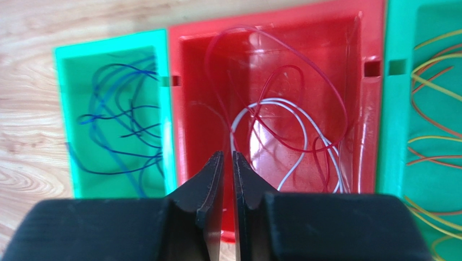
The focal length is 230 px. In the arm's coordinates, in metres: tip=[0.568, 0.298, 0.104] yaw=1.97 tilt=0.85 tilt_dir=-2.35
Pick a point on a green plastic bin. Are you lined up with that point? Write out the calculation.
Green plastic bin: pixel (81, 58)
Spot straight below the gripper: (259, 139)
Gap right in the image: about -0.131 m
Gap up in the image: about 0.071 m
Image right, in the arm's axes = (cos(yaw), sin(yaw)) = (cos(1.97), sin(1.97)) = (-0.389, 0.921)
Image up, in the arm's axes = (-sin(yaw), cos(yaw)) = (-0.921, -0.389)
Move = gap right * image right + gap up * image up = -0.131 * (-0.389, 0.921) + 0.071 * (-0.921, -0.389) = (-0.014, -0.148) m
Target = tip + move = (0.568, 0.298) + (-0.014, -0.148) = (0.554, 0.150) m
Distance to move = sqrt((-0.014)^2 + (-0.148)^2) = 0.149 m
Lined up (within 0.02 m)? 0.149 >= 0.02, so no
